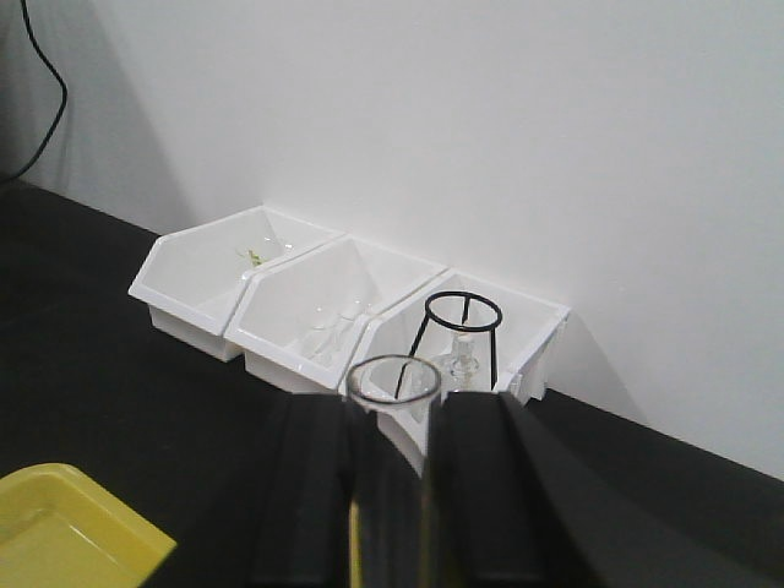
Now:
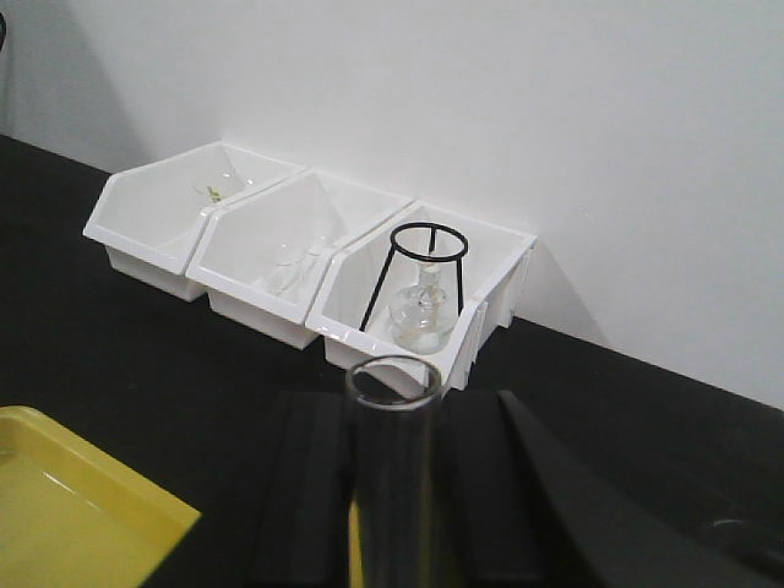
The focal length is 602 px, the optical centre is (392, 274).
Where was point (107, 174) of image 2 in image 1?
[155, 235]
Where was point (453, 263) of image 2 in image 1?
[487, 334]
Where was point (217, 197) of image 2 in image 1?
[257, 261]
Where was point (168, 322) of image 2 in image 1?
[204, 382]
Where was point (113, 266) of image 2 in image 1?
[154, 325]
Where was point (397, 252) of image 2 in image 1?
[431, 320]
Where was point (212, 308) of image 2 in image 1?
[247, 369]
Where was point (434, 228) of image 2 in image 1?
[468, 297]
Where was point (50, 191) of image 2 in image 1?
[99, 250]
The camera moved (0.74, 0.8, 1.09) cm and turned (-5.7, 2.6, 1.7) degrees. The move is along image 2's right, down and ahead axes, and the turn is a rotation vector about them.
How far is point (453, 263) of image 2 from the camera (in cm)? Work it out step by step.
In image 1: (487, 334)
Lens distortion: small
With the camera's turn undone = (487, 334) rotated by (5.7, -2.6, -1.7) degrees = (460, 271)
Parallax in y = 271 − 263 = 8 px, too small to triangulate
Depth by eye ≈ 61.3 cm
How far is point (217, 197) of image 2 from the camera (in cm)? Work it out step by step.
In image 1: (257, 261)
Lens distortion: small
With the camera's turn undone = (257, 261) rotated by (5.7, -2.6, -1.7) degrees = (226, 205)
Parallax in x = 226 − 217 = 9 px, too small to triangulate
Depth by eye ≈ 75.3 cm
